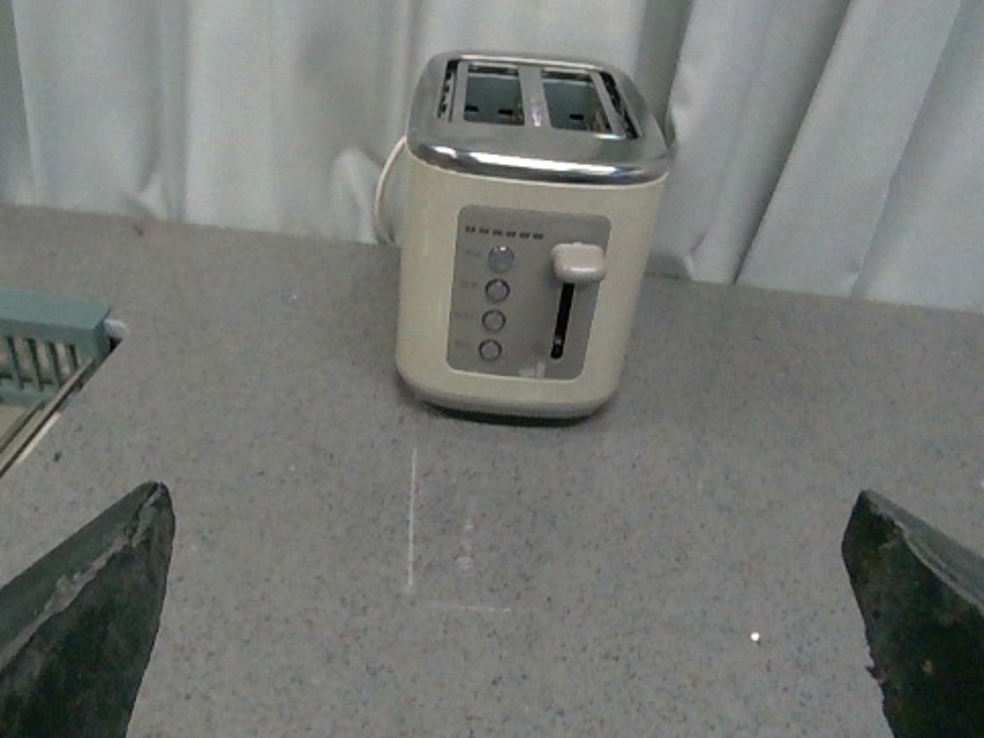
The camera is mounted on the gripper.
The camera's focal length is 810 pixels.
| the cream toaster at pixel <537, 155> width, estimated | 14cm |
